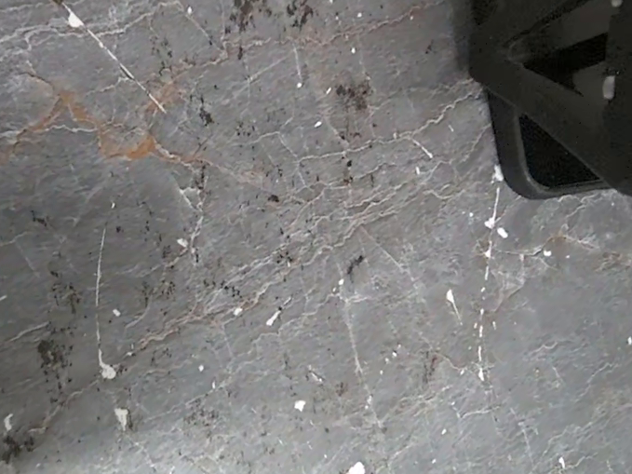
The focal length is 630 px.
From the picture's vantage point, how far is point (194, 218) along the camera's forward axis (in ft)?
0.599

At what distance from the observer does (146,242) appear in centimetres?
17.4

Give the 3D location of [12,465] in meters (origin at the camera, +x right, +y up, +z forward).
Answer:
(-0.078, -0.055, 0.149)

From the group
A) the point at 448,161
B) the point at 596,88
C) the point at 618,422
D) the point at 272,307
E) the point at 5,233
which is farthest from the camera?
the point at 618,422

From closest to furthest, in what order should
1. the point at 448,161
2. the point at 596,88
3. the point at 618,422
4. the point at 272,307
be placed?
1. the point at 272,307
2. the point at 596,88
3. the point at 448,161
4. the point at 618,422

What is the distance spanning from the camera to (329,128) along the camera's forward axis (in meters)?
0.211

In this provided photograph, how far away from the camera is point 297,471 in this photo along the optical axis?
191 mm

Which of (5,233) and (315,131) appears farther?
(315,131)

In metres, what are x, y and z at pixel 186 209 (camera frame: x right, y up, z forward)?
(-0.039, 0.008, 0.182)

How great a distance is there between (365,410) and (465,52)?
4.94 inches

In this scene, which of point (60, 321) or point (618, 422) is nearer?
point (60, 321)

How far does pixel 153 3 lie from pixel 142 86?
25mm

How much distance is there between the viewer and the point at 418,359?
0.218m

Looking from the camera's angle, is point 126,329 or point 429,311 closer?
point 126,329

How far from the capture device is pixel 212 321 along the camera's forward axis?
0.182m

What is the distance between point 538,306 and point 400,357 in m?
0.061

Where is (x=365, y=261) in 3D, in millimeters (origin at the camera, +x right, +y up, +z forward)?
(14, -7, 212)

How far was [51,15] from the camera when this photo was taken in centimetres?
16.7

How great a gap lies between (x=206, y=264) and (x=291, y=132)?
0.050 metres

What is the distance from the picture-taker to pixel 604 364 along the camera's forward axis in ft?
0.853

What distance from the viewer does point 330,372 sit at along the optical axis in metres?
0.200

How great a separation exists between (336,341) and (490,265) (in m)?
0.067

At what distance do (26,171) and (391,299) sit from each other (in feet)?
0.398
